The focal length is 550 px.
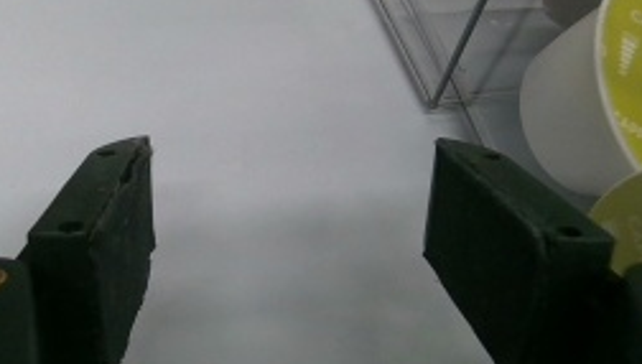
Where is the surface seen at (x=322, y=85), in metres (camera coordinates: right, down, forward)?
(0.000, -0.041, 0.234)

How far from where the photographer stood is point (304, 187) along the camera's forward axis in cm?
20.2

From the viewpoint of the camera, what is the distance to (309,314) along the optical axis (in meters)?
0.175

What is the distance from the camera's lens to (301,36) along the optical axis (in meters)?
0.249

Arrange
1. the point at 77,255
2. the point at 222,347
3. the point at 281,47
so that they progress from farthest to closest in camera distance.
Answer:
1. the point at 281,47
2. the point at 222,347
3. the point at 77,255

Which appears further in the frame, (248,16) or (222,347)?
(248,16)

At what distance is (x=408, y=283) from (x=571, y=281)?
0.116 metres

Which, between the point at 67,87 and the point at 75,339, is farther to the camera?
the point at 67,87

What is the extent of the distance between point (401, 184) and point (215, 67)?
89 millimetres

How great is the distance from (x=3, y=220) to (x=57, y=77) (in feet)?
0.213

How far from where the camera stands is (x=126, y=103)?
0.673 ft

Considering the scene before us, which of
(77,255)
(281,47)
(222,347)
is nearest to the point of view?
(77,255)

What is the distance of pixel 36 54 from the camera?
20.8cm

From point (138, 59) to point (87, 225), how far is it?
0.163m

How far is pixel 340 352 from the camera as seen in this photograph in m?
0.171

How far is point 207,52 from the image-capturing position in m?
0.230

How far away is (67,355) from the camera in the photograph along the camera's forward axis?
7.4 centimetres

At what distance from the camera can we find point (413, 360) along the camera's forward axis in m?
0.176

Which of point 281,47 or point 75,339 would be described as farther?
point 281,47

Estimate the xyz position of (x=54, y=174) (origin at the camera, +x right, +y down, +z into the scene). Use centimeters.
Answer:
(-9.2, -0.2, 18.1)

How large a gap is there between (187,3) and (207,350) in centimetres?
15.7

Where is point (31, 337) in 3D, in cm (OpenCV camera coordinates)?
(-3.2, 1.7, 5.8)
